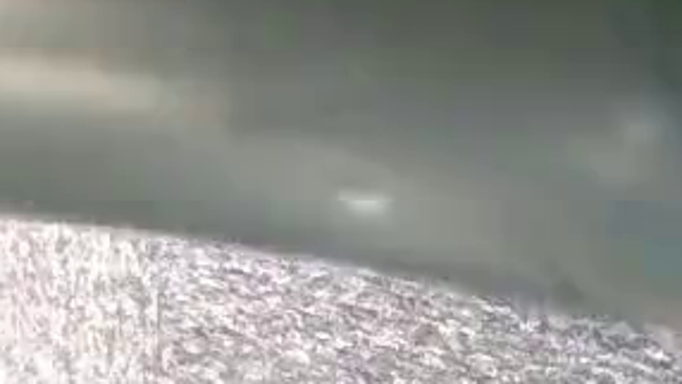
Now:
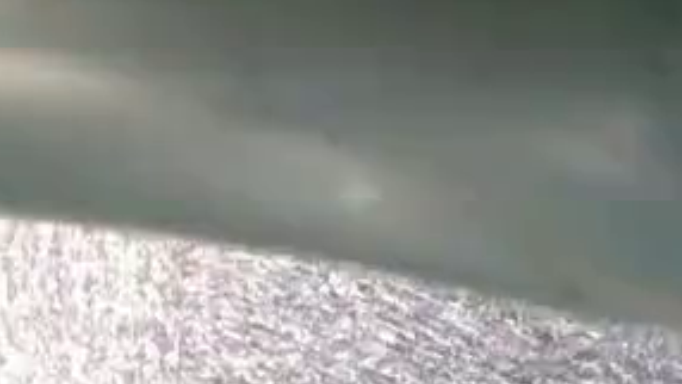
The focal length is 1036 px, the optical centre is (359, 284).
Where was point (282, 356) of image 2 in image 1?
[261, 300]
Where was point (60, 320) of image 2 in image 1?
[36, 285]
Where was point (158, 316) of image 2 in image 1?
[134, 270]
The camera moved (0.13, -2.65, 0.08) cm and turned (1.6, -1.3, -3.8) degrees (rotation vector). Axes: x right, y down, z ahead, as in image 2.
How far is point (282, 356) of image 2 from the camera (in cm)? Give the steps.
In image 1: (261, 300)
Lens distortion: small
With the camera's turn undone = (261, 300) rotated by (-1.6, 1.3, 3.8) degrees = (283, 323)
Disparity in y = 323 - 356 = -33 px
Pixels from centre = 323 - 284 = 39 px
Depth = (focal length * move down - pixels from centre * move ahead) / disparity = (1036 * (-2.65) - 39 * 0.08) / (-33) = (-2745.4 - 3.12) / (-33) = -2748.52 / (-33) = 83.3 cm
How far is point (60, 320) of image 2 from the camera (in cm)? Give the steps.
In image 1: (36, 285)
Lens distortion: small
With the camera's turn undone = (36, 285) rotated by (-1.6, 1.3, 3.8) degrees = (61, 293)
Disparity in y = 293 - 320 = -27 px
Pixels from centre = 293 - 284 = 9 px
Depth = (focal length * move down - pixels from centre * move ahead) / disparity = (1036 * (-2.65) - 9 * 0.08) / (-27) = (-2745.4 - 0.72) / (-27) = -2746.12 / (-27) = 101.7 cm
